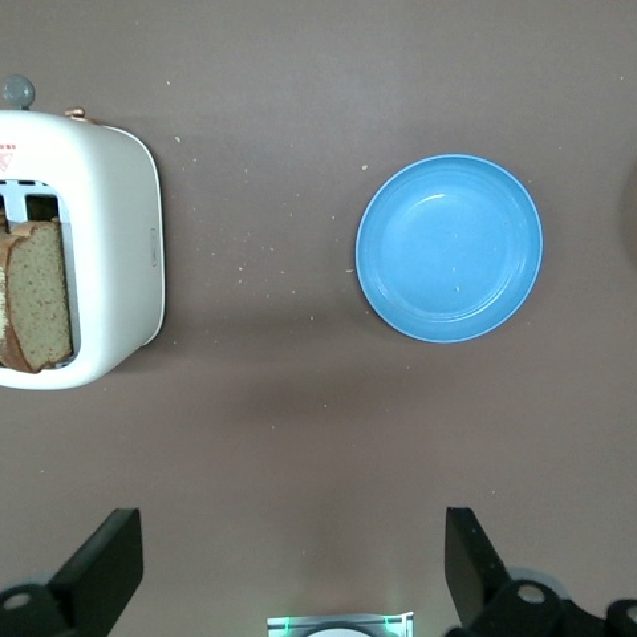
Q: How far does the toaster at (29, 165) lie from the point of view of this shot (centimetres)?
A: Approximately 38.1 centimetres
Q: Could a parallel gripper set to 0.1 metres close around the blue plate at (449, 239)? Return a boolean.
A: False
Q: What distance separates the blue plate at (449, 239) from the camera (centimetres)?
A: Approximately 55.6 centimetres
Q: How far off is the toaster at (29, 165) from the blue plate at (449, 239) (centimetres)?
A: Approximately 39.6 centimetres
